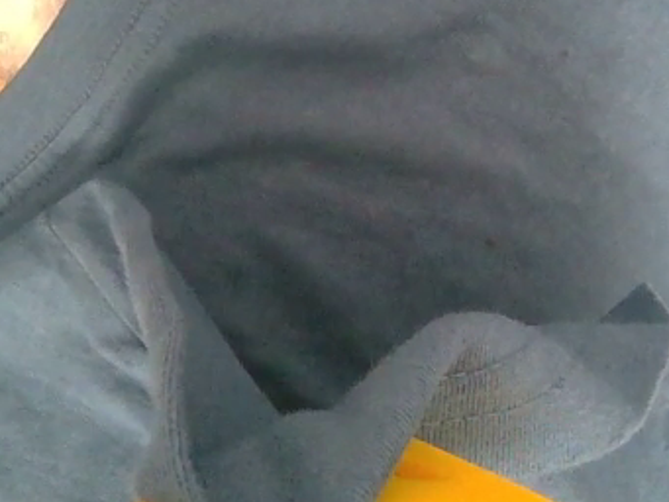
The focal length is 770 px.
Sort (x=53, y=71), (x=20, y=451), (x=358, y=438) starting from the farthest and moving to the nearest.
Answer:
(x=20, y=451)
(x=53, y=71)
(x=358, y=438)

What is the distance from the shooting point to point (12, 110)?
0.202 metres

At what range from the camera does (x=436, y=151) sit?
0.729 ft

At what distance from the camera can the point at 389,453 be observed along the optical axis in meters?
0.081

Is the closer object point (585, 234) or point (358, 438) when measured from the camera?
point (358, 438)

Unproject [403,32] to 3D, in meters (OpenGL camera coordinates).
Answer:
(0.019, 0.062, -0.213)

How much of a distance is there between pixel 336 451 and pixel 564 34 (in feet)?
0.565

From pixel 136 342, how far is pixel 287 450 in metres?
0.132

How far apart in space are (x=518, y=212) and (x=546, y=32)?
0.053m

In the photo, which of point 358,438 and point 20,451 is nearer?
point 358,438

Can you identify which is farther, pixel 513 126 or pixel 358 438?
pixel 513 126

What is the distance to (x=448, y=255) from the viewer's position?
0.756ft

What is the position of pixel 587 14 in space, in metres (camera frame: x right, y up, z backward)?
(0.074, 0.069, -0.219)

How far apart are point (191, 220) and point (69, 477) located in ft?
0.268

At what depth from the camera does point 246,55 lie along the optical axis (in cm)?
20.8

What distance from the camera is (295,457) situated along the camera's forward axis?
0.278ft

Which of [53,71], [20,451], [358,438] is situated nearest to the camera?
[358,438]

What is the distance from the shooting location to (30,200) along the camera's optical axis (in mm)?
209

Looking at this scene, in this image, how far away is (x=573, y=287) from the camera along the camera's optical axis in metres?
0.239

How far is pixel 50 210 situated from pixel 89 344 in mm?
38

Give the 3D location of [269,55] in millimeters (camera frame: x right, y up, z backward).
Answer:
(-18, 54, -209)

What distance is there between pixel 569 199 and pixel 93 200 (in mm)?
138

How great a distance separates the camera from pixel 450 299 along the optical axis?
23.4 centimetres
